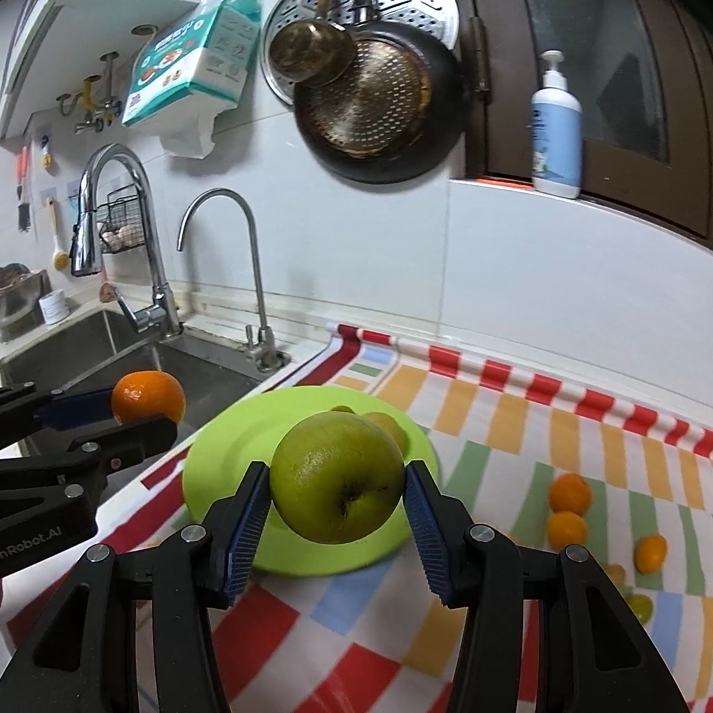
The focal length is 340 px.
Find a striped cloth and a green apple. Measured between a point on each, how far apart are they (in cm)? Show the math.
Striped cloth: at (366, 639), depth ≈ 16.7 cm
Green apple: at (336, 466), depth ≈ 10.1 cm
Gap in the image plane ≈ 14.1 cm
Depth gap = 16.7 − 10.1 = 6.6 cm
Straight-line distance = √(gap in the image plane² + depth gap²) = √(14.1² + 6.6²) = 15.6 cm
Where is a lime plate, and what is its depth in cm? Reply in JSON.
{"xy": [244, 434], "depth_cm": 32.4}
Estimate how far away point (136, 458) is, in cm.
12.4
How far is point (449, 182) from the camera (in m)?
0.33
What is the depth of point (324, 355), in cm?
48.7
